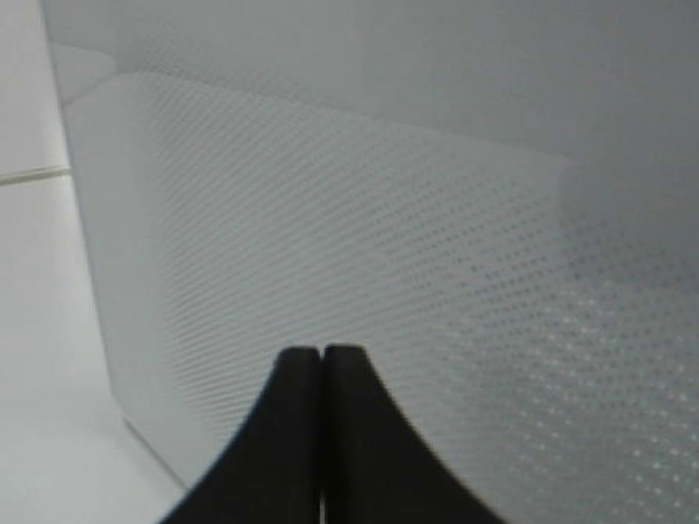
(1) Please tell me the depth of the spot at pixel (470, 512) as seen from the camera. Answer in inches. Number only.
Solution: 3.0
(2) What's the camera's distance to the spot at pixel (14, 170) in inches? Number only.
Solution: 20.3
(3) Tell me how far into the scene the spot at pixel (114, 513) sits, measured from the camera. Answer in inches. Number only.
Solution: 12.3
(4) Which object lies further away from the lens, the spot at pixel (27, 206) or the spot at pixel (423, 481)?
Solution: spot at pixel (27, 206)
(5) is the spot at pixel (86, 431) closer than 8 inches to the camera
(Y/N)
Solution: N.
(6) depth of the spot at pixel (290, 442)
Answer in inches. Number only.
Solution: 3.5
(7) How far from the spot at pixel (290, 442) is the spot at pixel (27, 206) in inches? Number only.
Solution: 17.3
